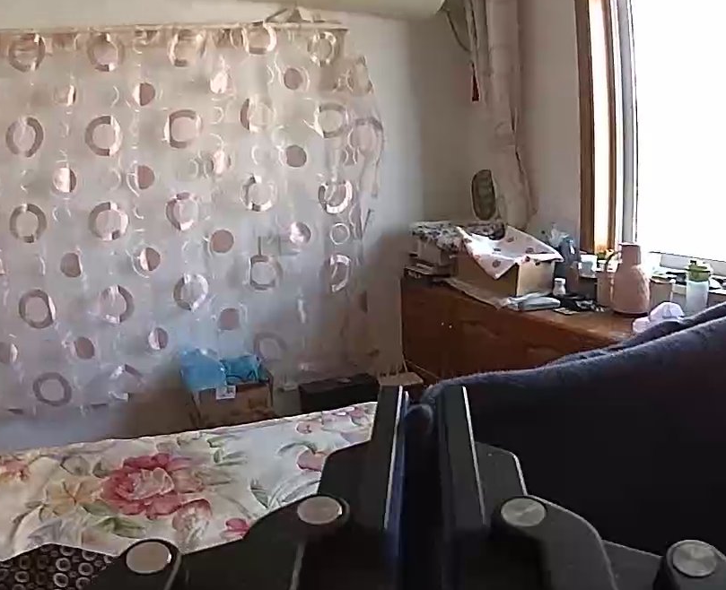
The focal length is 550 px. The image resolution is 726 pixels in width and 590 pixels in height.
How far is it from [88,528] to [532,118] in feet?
6.848

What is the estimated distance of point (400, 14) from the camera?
2.154 m

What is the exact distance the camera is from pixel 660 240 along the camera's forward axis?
180.3cm

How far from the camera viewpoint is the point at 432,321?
2260mm

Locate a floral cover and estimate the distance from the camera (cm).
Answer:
(122, 482), 119.0 cm

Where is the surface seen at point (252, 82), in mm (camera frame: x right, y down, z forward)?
(-434, -802, 1980)

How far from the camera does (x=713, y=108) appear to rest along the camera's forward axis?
1.528m

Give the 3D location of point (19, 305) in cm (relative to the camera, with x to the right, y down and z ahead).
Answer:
(-124.0, 4.8, 172.1)

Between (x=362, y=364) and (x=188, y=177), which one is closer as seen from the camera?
(x=188, y=177)

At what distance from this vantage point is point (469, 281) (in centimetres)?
206.5

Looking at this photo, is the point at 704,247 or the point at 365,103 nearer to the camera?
the point at 704,247

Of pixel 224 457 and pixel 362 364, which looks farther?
pixel 362 364

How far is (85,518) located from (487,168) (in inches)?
79.80

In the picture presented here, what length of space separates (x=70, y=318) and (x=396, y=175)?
4.704 ft

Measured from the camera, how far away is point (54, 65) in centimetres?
163.5

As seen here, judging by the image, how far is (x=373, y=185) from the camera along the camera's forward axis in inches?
89.51

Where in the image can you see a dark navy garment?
(687, 428)

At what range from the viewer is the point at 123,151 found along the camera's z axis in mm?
1817

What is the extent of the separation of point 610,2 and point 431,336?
60.84 inches
